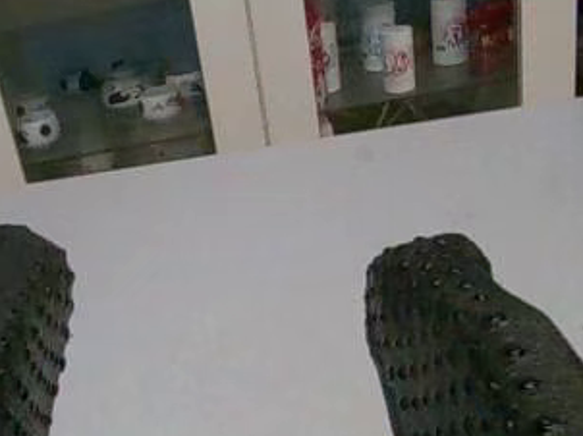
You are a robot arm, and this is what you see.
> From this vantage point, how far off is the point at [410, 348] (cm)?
9.5cm
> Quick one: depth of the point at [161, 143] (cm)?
95.2cm
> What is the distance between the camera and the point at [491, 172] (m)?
0.432m
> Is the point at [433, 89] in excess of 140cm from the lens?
Nope
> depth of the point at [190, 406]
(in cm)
28.5cm
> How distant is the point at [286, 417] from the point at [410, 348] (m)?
0.189m
